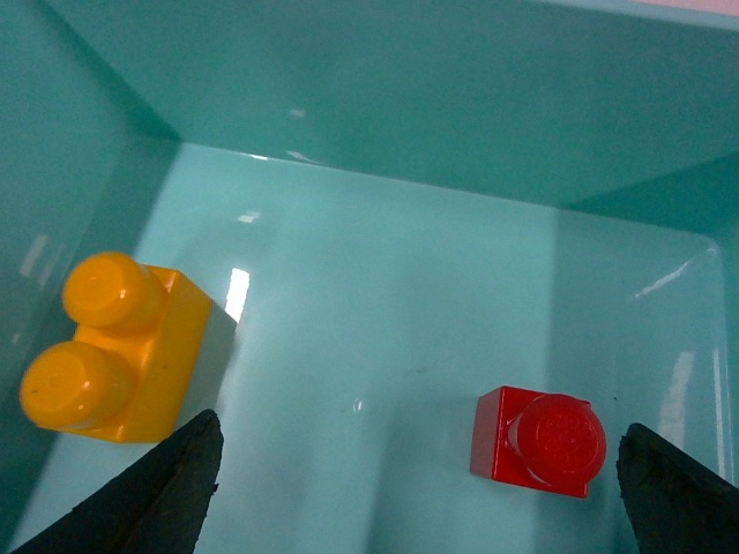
yellow-orange two-stud brick pixel = (116, 347)
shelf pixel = Not in this picture
red block in frame = 1
